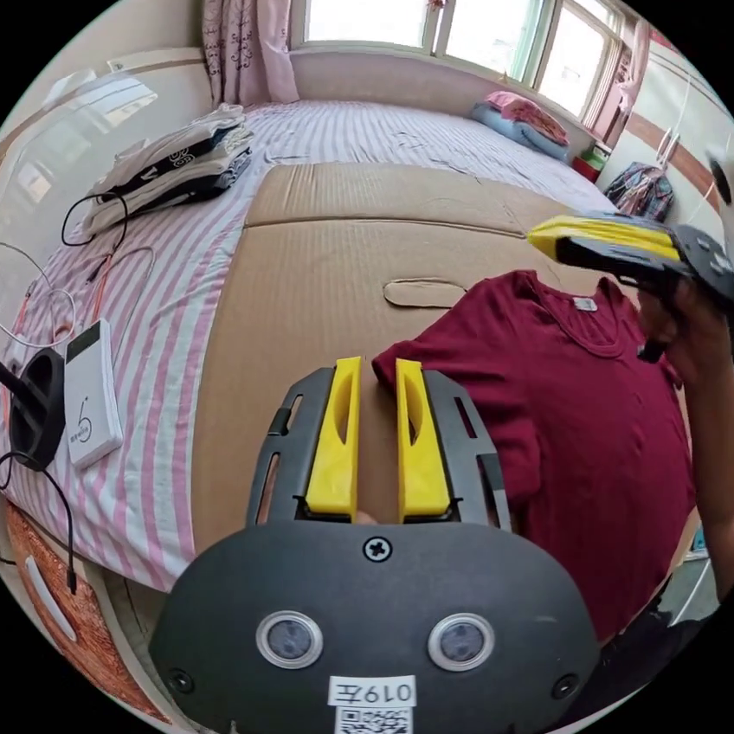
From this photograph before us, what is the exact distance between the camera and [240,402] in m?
0.252

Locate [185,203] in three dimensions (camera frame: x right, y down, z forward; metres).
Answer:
(-0.496, -0.439, 0.460)

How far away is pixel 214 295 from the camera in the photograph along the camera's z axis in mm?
325

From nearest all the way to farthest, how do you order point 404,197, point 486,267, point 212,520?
point 212,520 < point 486,267 < point 404,197

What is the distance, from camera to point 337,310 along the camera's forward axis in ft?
1.038

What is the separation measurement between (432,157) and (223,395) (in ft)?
3.437

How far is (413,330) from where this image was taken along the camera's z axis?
1.019ft

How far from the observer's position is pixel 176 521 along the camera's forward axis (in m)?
0.189

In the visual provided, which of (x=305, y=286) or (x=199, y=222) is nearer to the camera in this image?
(x=305, y=286)

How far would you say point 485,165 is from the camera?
762mm

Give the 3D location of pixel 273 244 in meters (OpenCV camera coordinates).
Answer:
(-0.162, -0.211, 0.373)

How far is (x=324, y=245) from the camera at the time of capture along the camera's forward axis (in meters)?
0.376

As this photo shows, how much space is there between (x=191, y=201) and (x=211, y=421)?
2.061 ft

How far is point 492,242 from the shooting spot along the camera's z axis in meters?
0.428

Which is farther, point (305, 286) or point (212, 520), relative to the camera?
point (305, 286)

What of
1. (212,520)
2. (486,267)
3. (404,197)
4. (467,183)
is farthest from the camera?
(467,183)

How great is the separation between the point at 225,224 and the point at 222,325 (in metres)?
0.291

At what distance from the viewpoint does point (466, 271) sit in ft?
1.229

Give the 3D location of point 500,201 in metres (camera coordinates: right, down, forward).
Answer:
(0.382, -0.471, 0.536)

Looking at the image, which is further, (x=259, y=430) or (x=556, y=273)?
(x=556, y=273)

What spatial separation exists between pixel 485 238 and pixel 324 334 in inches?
15.73

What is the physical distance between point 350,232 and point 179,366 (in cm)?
35.1

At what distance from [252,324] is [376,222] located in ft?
0.986
